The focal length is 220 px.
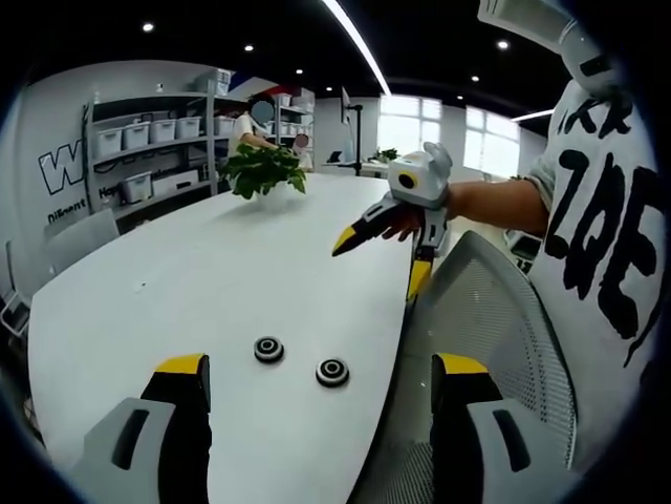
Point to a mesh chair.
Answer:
[493,316]

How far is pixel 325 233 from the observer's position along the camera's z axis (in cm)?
70.1

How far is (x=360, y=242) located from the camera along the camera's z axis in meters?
0.313

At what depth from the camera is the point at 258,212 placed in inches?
35.23

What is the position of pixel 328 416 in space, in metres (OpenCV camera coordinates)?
(-0.002, 0.191, 0.217)

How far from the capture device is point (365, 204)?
102.4cm

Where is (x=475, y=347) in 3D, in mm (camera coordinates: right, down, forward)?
(173, 107, 208)

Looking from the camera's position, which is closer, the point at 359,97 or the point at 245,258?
the point at 245,258

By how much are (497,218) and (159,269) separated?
78.7cm

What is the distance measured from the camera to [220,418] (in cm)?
19.6

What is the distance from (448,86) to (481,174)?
222.4cm

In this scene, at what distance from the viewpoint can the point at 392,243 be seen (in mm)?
648

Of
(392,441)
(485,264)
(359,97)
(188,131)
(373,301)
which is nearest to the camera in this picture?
(392,441)

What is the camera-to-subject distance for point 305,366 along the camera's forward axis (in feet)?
0.930

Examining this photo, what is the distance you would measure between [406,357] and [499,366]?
17.5cm

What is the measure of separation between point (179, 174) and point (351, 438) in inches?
109.65

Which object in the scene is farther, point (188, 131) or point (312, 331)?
point (188, 131)

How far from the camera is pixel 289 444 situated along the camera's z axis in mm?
180
